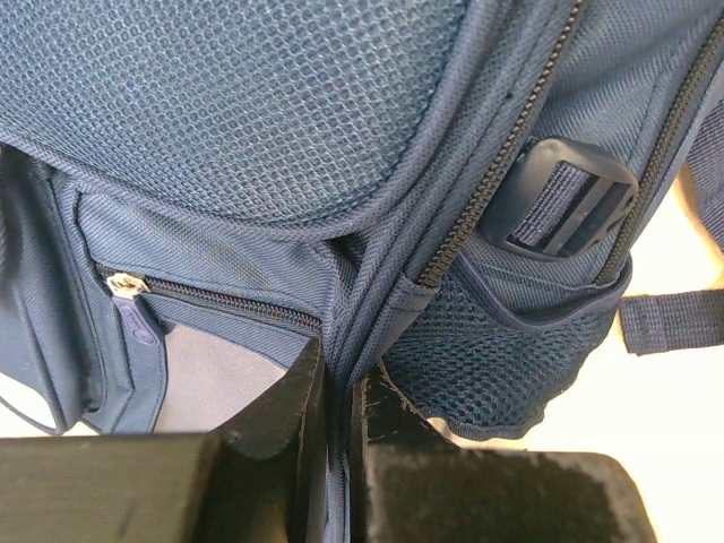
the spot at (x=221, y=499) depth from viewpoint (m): 0.043
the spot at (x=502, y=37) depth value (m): 0.095
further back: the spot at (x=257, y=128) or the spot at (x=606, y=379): spot at (x=606, y=379)
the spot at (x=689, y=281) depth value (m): 0.221
